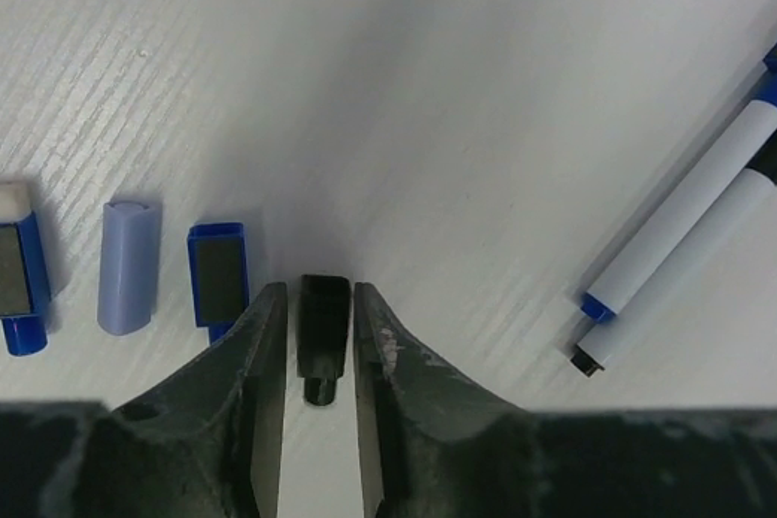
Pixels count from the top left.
If the image's left-right axis were reversed, which side of the white barrel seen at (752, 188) would the blue cap seen at (131, 223) be on: right or left? -> Right.
Bucketing x into two bins where bin 0 is the left half, which does the white barrel fall in, column 0 or column 1? -> Column 1.
Drag the blue cap seen at (131, 223) horizontally toward the nearest side edge of the frame. Which of its sides is at the back, right or left? -> Right.
